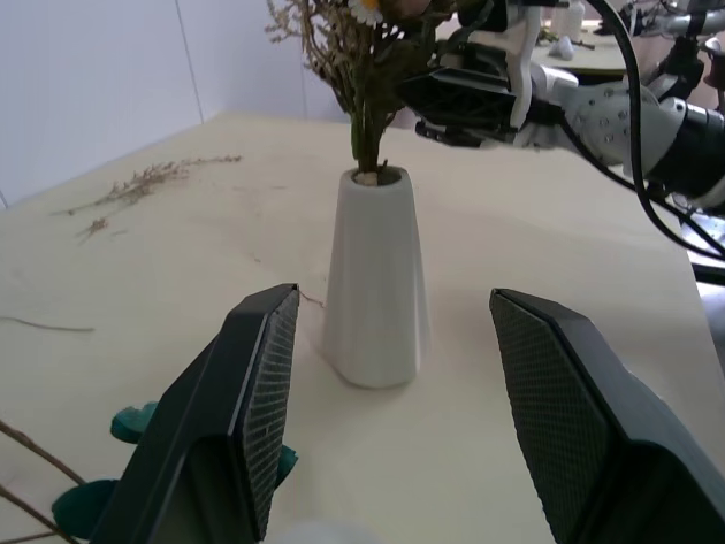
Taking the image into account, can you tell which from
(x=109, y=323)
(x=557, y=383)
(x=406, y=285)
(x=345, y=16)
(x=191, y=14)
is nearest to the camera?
(x=557, y=383)

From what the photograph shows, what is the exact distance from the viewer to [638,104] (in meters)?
0.28

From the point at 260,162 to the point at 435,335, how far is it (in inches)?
18.16

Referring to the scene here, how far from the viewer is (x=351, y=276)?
0.27 meters

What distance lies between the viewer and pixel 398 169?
0.840 ft

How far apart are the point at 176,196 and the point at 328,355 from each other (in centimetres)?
39.1

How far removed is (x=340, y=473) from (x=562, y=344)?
8.58 inches

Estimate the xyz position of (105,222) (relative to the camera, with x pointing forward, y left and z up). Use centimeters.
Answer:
(54.0, 30.4, 5.9)

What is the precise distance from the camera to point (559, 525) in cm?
7.2

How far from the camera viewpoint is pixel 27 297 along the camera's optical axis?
41.7 centimetres

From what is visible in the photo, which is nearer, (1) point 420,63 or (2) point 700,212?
(1) point 420,63

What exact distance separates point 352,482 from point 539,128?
258mm

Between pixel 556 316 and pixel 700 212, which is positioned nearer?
pixel 556 316

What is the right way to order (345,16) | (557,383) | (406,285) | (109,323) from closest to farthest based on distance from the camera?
(557,383)
(345,16)
(406,285)
(109,323)

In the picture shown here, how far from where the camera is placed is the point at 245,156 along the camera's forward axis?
72.4 cm

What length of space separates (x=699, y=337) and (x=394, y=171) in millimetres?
270

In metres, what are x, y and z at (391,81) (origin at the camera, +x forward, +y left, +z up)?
(0.231, -0.015, 0.097)

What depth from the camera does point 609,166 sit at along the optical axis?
325mm

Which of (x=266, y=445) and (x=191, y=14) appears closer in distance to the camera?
(x=266, y=445)

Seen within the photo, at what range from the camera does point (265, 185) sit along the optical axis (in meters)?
0.62

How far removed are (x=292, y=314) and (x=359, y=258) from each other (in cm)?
16.5

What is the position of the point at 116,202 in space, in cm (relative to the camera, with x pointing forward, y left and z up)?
(58.8, 31.6, 8.9)

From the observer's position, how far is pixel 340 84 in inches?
9.28
